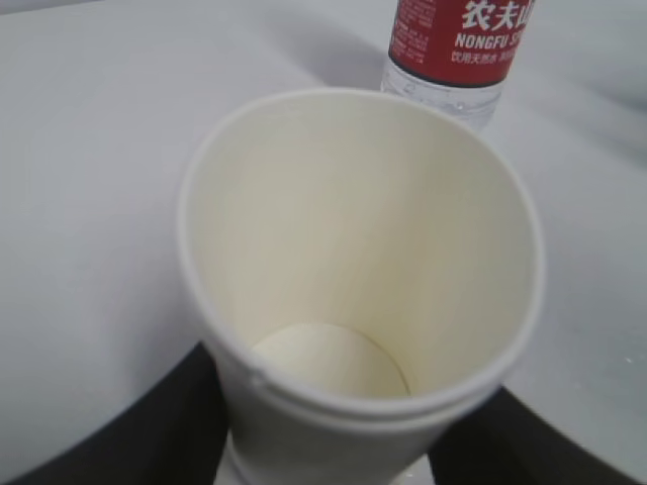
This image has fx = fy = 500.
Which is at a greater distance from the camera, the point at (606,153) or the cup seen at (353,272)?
Comparing the cup seen at (353,272) and the point at (606,153), the more distant object is the point at (606,153).
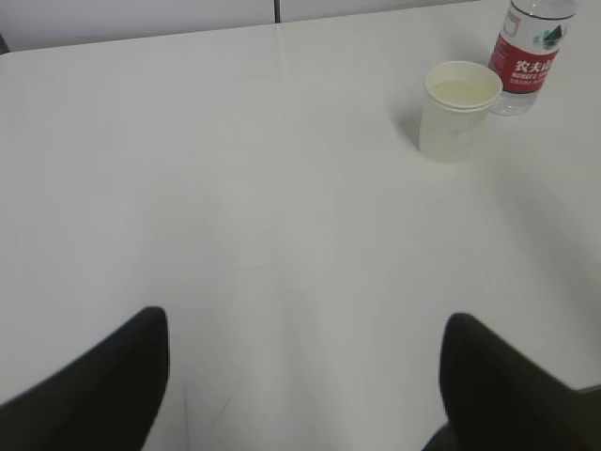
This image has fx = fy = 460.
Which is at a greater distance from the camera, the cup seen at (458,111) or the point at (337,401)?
Comparing the point at (337,401) and the cup seen at (458,111), the more distant object is the cup seen at (458,111).
